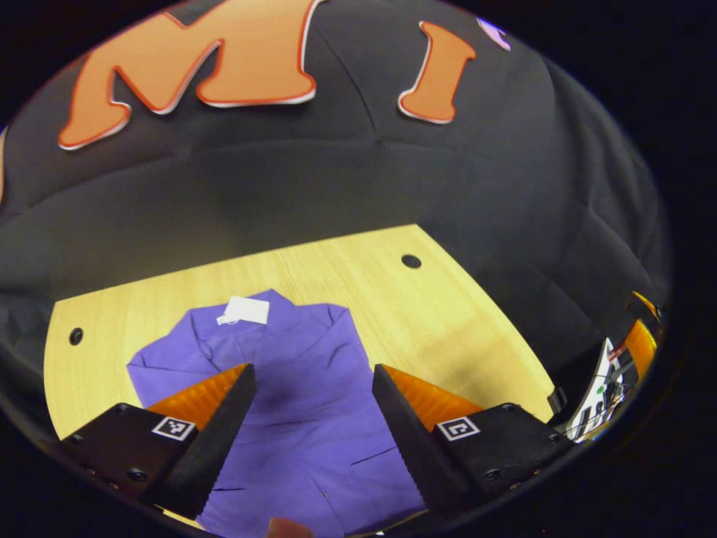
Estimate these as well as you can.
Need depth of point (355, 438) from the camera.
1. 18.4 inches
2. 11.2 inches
2.

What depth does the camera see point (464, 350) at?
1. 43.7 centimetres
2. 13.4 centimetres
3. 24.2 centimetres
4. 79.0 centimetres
1.

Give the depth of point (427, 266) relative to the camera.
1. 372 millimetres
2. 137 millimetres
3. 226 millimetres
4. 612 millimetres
4.

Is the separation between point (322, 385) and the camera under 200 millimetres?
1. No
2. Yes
1.

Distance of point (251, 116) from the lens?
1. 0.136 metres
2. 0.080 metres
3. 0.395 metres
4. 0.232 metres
4.

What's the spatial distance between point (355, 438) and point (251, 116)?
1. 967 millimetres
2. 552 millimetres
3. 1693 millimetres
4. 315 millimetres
2.

